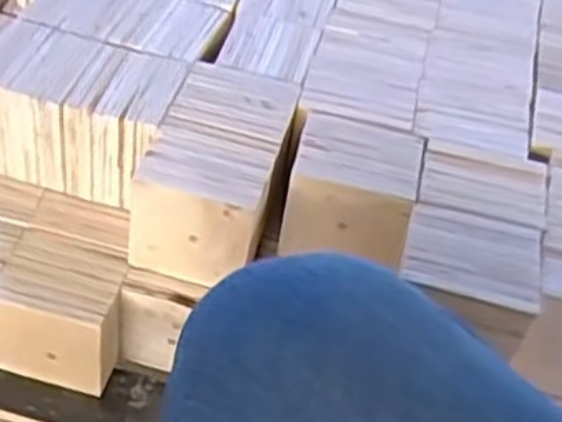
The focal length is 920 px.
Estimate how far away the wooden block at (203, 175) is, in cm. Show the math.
Edge pixels: (238, 70), (178, 281)
True size ≈ 17.2 cm
Size in pixels = √((238 − 178)² + (281 − 70)²) = 219 px
Depth = focal length × true size / size in pixels = 920 × 17.2 / 219 = 72.3 cm
